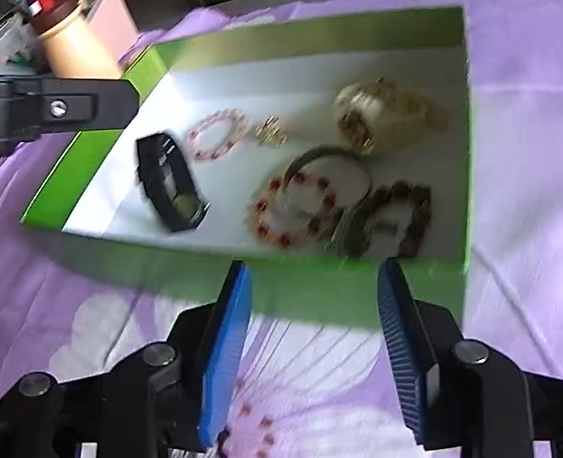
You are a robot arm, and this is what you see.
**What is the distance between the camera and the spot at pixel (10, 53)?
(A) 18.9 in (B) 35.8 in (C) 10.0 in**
A

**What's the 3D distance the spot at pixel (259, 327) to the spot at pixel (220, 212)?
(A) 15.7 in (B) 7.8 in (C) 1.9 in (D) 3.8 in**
D

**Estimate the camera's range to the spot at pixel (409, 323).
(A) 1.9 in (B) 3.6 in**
B

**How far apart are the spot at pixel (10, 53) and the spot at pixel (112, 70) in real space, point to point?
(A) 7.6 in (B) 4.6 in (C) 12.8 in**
A

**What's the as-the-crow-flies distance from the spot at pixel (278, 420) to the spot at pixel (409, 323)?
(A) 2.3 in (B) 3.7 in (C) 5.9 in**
C

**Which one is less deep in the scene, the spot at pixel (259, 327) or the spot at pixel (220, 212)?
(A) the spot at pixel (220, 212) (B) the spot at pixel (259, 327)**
B

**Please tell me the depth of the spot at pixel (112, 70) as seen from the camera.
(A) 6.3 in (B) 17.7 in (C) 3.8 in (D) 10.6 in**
B

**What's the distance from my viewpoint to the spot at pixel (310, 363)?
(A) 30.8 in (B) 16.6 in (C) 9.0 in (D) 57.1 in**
C

